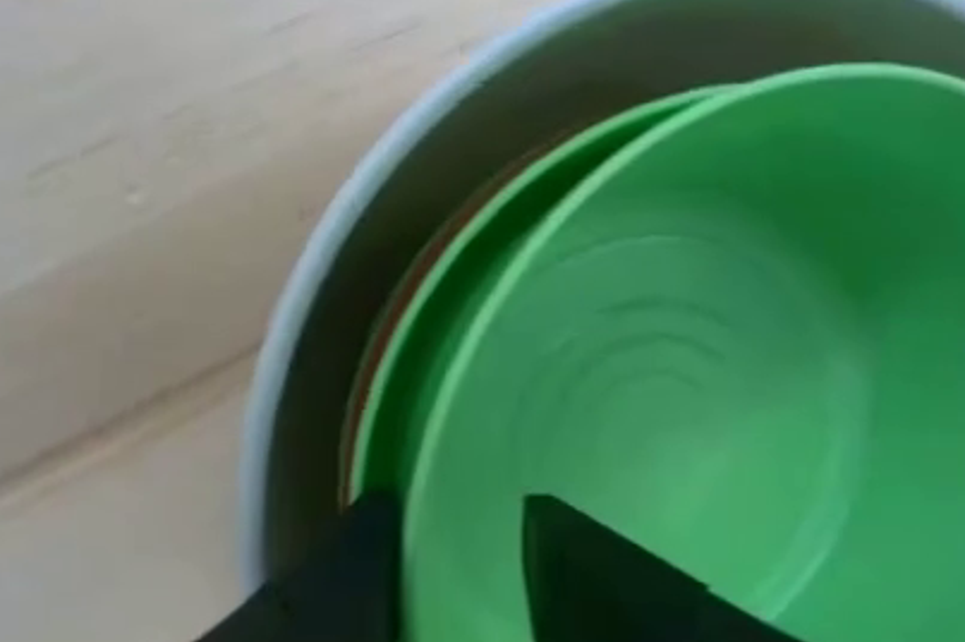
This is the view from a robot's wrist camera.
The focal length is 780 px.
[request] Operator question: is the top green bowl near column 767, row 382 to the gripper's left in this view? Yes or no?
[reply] No
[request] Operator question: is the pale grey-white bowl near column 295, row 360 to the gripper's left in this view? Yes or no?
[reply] Yes
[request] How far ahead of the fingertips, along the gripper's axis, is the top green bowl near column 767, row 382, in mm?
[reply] 53 mm
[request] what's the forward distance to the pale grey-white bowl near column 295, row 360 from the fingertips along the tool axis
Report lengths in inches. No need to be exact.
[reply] 2 in
